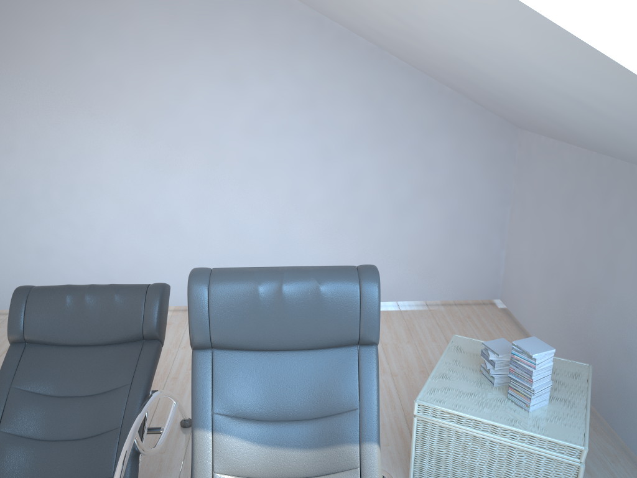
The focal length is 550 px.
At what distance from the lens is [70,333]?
2.66 meters

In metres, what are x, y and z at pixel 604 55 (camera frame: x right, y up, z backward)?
(0.71, 0.46, -1.37)

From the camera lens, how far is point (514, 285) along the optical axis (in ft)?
14.6

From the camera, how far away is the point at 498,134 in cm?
432

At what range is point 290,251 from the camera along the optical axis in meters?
4.54

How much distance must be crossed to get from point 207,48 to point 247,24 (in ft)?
1.12

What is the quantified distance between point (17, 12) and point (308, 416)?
141 inches

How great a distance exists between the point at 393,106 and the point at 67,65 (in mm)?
2417

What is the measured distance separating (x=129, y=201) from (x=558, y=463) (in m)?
3.44

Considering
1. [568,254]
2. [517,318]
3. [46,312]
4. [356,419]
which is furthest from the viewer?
[517,318]

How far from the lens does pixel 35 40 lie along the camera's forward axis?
3.94 metres

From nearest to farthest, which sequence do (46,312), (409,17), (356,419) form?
1. (356,419)
2. (409,17)
3. (46,312)

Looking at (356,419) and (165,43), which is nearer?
(356,419)

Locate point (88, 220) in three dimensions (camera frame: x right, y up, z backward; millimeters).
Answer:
(-1827, 145, -4373)

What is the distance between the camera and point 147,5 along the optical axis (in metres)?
3.91

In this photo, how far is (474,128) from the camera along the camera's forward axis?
14.1 feet

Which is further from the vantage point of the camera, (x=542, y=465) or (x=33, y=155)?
(x=33, y=155)

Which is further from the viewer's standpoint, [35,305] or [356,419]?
[35,305]

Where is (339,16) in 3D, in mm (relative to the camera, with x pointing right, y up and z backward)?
(134, 1426, -3537)

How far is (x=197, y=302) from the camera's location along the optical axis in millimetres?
2043

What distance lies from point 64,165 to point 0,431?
7.89 feet

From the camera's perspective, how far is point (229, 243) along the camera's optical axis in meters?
4.49

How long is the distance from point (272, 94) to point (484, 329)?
245cm
